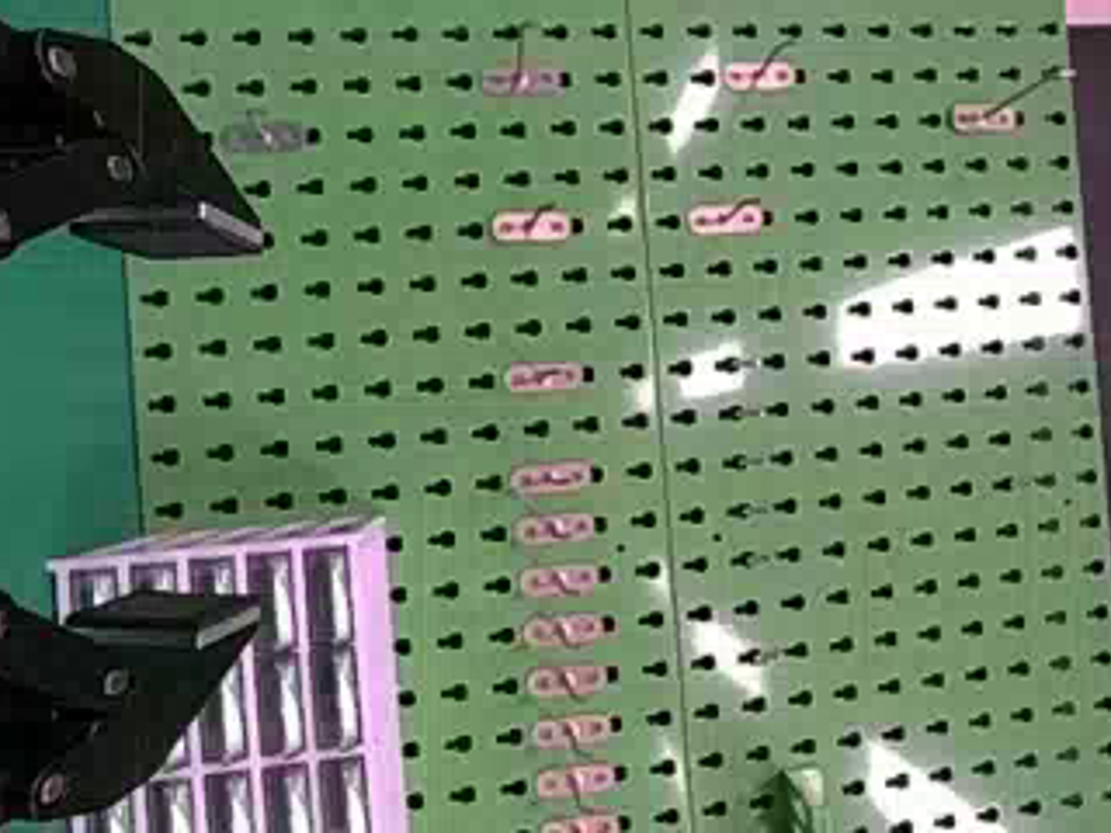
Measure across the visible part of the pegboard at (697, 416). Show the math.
Real span ~ 98.8 cm
Opposite edges: (140, 416), (1098, 416)
Span in pixels = 1098 - 140 = 958 px
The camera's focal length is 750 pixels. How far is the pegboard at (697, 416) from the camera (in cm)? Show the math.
Distance from the camera = focal length * real span / span in pixels = 750 * 98.8 / 958 = 77.3 cm
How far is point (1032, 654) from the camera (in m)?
0.802
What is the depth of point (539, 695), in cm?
73.2
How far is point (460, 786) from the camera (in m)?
0.720
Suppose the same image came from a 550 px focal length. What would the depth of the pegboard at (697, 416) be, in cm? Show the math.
Distance from the camera = focal length * real span / span in pixels = 550 * 98.8 / 958 = 56.7 cm
